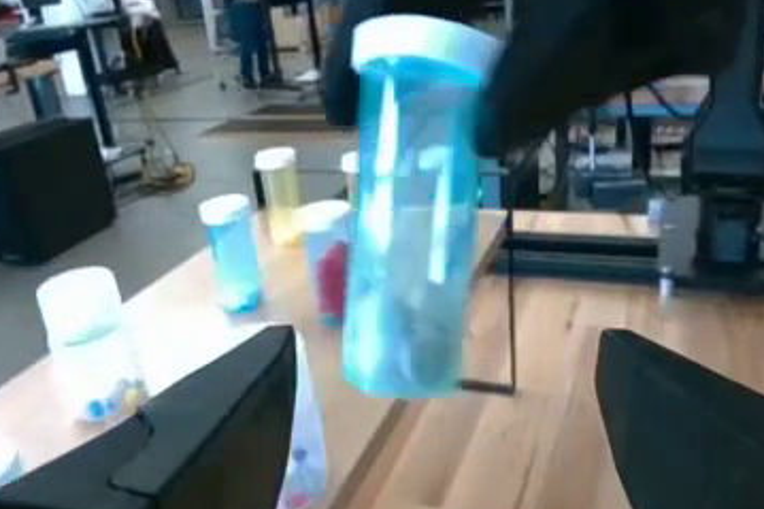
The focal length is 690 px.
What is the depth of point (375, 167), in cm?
12.2
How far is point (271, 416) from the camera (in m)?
0.088
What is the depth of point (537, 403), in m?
0.516
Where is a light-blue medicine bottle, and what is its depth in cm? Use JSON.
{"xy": [411, 226], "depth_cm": 12.3}
